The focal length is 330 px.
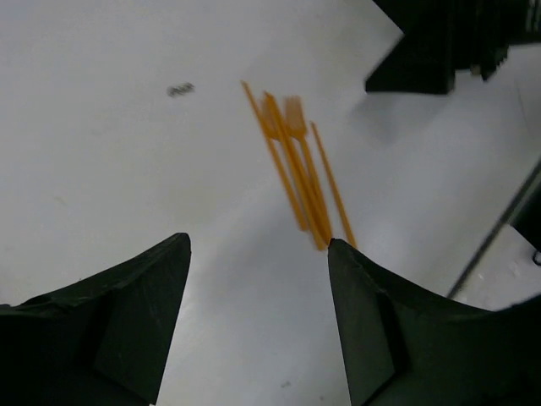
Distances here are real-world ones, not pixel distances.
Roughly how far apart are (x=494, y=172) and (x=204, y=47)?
39.5 centimetres

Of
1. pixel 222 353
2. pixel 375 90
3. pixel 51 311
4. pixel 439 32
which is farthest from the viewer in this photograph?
pixel 222 353

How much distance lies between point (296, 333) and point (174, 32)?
1.211 feet

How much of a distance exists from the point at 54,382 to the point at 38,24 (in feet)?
1.45

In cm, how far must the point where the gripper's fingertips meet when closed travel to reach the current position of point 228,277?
20.7

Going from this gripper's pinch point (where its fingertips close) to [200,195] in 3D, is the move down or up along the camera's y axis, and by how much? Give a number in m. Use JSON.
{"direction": "up", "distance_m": 0.028}

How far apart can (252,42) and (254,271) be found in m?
0.27

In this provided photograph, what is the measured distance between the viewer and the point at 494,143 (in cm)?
43.0

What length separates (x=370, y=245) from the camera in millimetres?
376

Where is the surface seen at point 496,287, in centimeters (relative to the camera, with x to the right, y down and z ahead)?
(26.5, 9.5, 38.5)

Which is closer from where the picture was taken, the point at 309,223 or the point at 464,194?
the point at 309,223

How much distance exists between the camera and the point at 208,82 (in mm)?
385

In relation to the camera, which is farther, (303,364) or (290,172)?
(290,172)

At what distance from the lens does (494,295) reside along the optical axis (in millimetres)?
383

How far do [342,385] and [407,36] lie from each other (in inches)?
13.09

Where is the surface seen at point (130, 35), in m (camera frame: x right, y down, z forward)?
(-0.162, -0.198, 0.381)

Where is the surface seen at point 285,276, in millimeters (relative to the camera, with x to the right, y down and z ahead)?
(16, 75, 354)

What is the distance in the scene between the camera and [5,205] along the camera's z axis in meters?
0.33

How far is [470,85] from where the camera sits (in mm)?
443

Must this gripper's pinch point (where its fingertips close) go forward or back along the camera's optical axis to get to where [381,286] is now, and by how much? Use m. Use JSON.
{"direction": "back", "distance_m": 0.061}

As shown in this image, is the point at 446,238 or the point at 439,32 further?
the point at 446,238

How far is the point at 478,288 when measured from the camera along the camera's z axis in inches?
15.03

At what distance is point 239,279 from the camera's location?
0.35 m

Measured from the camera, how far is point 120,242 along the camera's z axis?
0.34 metres

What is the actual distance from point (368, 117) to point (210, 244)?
0.799 ft

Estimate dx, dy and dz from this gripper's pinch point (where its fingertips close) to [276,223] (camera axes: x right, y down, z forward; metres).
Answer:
(0.013, 0.003, 0.215)

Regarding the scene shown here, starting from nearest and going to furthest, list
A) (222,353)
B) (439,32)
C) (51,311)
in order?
(51,311), (439,32), (222,353)
